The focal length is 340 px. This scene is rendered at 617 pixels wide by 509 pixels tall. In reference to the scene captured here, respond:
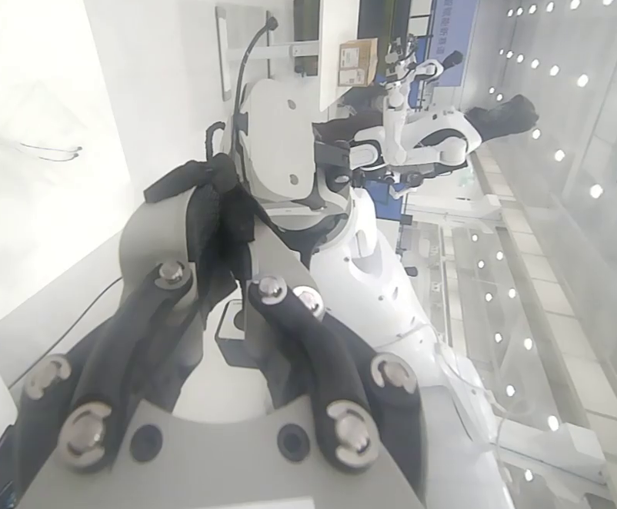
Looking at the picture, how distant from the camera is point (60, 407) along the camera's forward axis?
6.9 cm

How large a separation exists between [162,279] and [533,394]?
648.4 centimetres

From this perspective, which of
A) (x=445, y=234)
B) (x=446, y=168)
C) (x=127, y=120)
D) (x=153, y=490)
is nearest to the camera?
(x=153, y=490)

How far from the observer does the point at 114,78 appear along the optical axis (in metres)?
1.085

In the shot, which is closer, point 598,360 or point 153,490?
point 153,490

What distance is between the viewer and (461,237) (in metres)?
7.006

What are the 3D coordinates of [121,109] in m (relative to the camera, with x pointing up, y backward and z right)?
(0.570, -1.152, -0.735)

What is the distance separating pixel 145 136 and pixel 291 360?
1.500 m

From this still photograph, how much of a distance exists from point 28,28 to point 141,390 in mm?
418

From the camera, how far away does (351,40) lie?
1.955 metres

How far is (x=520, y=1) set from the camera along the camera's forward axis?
19.347 ft

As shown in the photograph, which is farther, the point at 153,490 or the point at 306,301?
the point at 306,301

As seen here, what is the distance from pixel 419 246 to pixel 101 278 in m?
6.384

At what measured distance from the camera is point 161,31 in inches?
49.49

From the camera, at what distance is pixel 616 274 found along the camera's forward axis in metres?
5.411

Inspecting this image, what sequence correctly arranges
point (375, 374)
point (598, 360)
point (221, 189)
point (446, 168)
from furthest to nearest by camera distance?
point (598, 360)
point (446, 168)
point (221, 189)
point (375, 374)

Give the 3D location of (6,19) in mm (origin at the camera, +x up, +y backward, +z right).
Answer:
(233, -251, -299)

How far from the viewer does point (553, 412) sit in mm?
5514

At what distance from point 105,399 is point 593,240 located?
6822 millimetres

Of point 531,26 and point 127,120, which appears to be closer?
point 127,120

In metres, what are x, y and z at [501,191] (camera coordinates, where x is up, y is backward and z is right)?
(1.221, -6.948, 3.276)

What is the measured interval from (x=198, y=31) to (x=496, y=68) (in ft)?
20.967

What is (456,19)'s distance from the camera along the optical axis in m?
5.689
